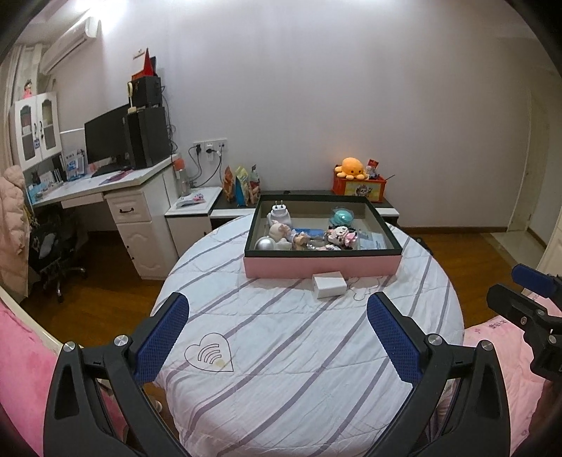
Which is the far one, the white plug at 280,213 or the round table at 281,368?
The white plug is further.
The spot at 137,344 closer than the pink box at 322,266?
Yes
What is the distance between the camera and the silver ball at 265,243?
38.7 centimeters, roughly.
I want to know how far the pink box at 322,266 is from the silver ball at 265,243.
It's about 10.8 centimeters.
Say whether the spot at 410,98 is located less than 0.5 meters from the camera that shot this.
No
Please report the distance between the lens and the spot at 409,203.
Close to 157.4 centimeters.
